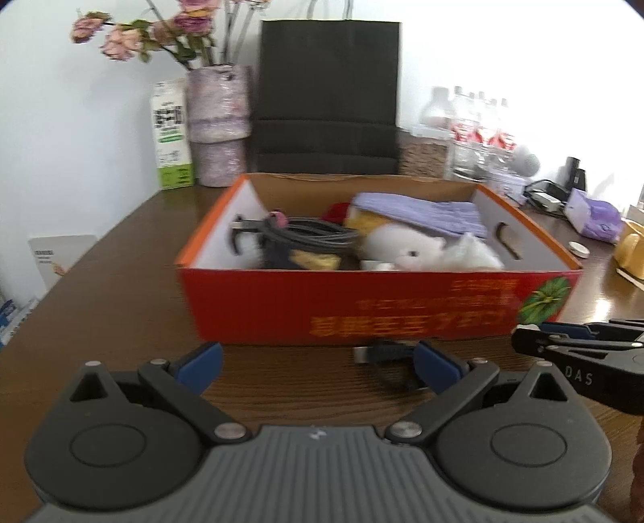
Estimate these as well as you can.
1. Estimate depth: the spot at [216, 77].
43.0 cm
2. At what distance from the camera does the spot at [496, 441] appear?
4.8 cm
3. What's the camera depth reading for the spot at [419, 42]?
47.9 cm
